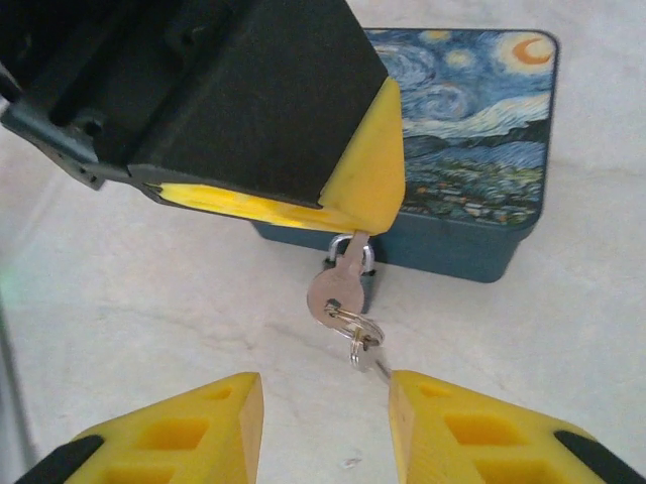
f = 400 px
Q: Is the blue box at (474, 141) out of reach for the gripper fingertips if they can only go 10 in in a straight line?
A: No.
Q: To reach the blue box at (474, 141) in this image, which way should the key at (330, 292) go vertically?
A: up
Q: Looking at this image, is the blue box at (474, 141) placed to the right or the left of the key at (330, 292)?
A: right
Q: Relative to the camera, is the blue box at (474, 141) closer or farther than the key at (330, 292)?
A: farther
